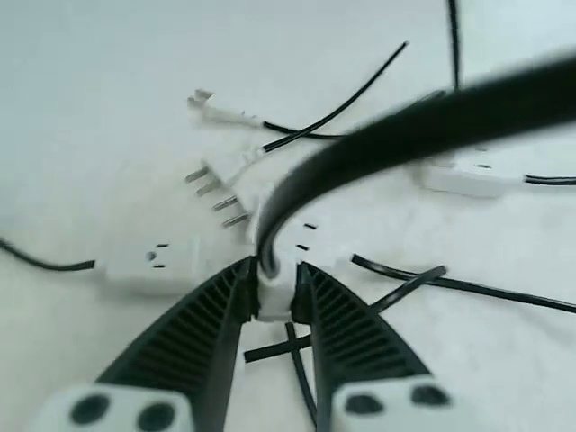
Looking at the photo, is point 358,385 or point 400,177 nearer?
point 358,385

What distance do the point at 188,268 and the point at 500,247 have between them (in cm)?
18.0

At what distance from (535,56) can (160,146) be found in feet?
0.969

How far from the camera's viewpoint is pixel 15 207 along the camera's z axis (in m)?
0.260

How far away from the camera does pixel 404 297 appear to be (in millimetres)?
225

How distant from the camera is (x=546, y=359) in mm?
208

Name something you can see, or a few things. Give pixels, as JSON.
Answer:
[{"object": "thick black cord", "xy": [405, 126]}]

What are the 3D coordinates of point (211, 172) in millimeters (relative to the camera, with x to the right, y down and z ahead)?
(-56, -29, 269)

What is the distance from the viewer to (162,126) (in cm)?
29.3

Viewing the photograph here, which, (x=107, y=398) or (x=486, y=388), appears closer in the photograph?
(x=107, y=398)

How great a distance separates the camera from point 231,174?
259mm

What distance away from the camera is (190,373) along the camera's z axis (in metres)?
0.085

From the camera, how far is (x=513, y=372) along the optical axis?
20.5 centimetres

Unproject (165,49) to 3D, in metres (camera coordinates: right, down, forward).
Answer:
(-0.107, -0.136, 0.334)

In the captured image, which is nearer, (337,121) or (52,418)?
(52,418)

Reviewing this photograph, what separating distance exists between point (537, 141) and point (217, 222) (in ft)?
0.729

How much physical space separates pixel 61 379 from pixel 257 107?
0.685ft

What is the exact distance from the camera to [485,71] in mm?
314
